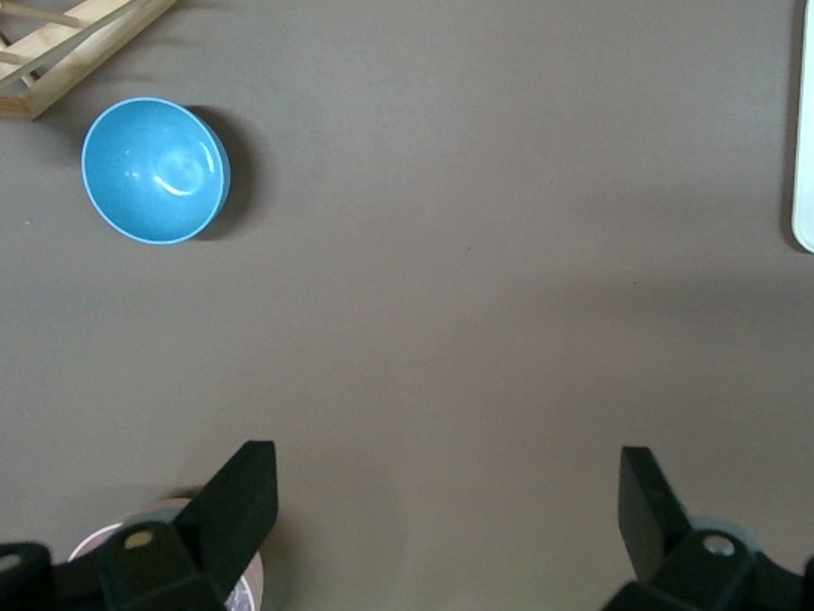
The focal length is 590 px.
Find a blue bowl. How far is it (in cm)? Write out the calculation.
Location: (152, 169)
Edges: (104, 219), (202, 121)
Apparent size = √((202 - 104)² + (219 - 121)²) = 139 px
Real size ≈ 13.2 cm
Distance = focal length · real size / apparent size = 590 · 13.2 / 139 = 56.0 cm
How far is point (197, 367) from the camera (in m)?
0.624
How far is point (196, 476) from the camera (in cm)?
64.7
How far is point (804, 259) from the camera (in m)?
0.587
